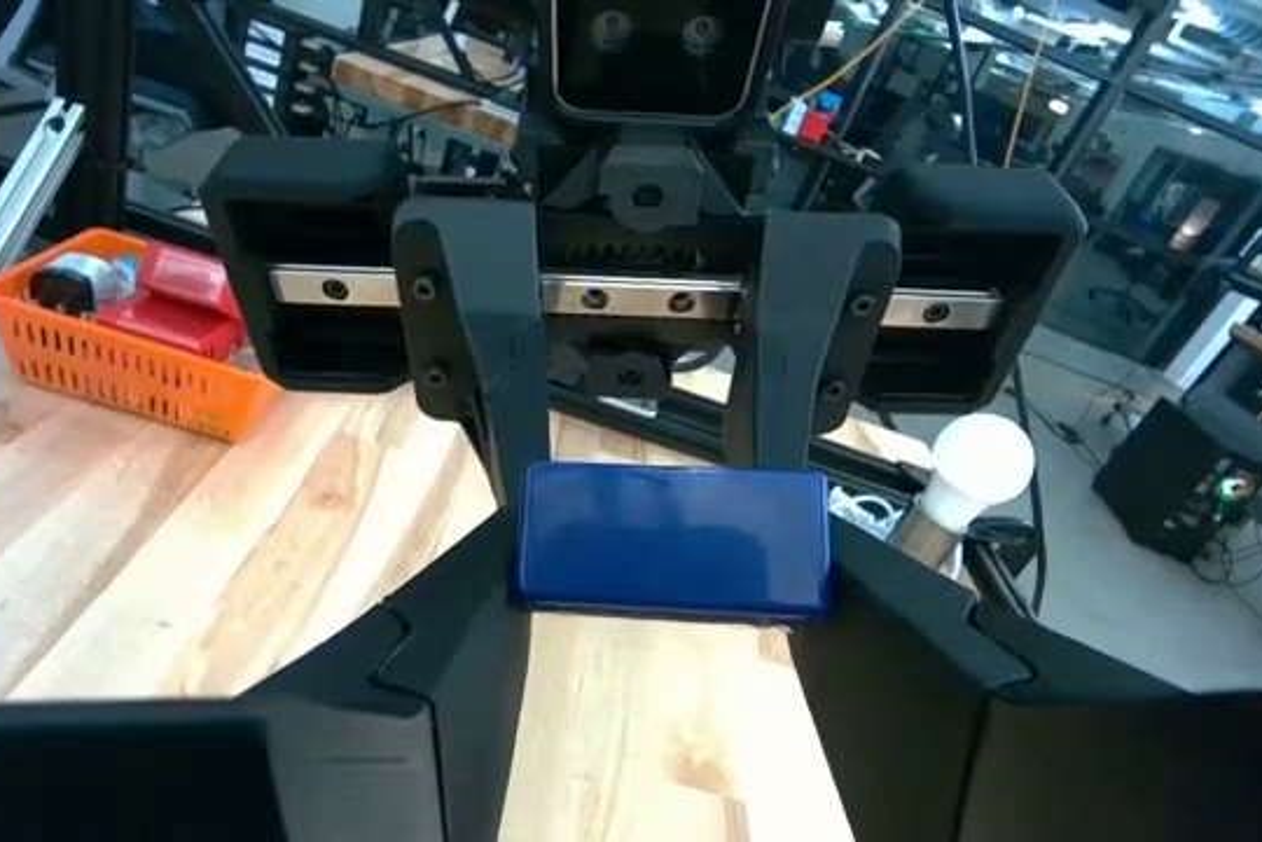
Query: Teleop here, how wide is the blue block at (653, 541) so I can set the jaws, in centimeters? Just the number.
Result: 1.8
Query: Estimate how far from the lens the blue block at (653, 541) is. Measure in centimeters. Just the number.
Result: 9.6
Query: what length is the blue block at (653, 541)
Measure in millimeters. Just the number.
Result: 38
